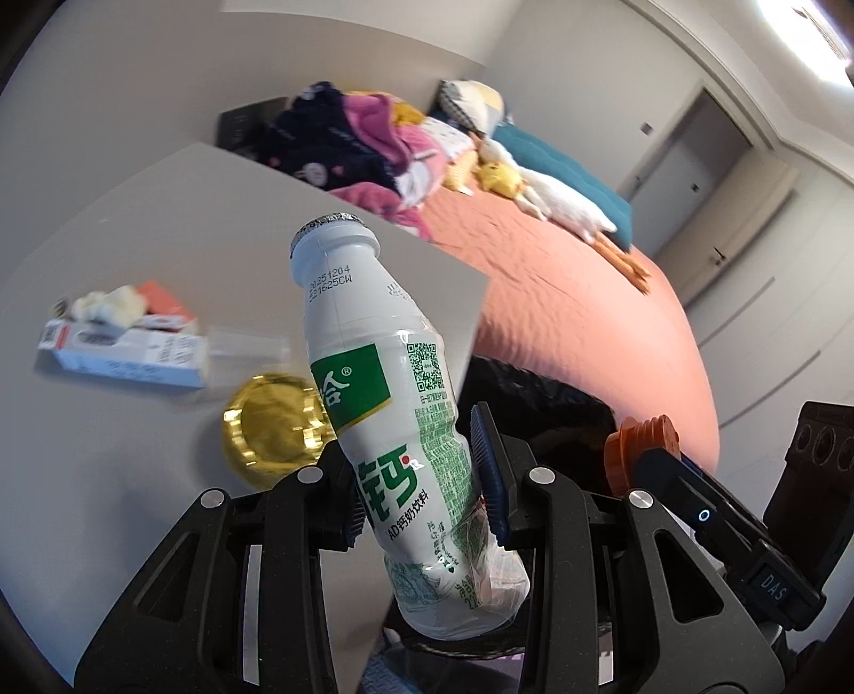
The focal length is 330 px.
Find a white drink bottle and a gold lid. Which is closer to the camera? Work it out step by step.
White drink bottle: at (374, 353), depth ≈ 7.7 cm
Gold lid: at (277, 430), depth ≈ 16.6 cm
Comparison: 7.7 < 16.6
Closer to the camera: white drink bottle
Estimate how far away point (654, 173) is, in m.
2.768
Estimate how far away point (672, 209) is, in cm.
289.2
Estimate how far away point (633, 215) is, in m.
3.157
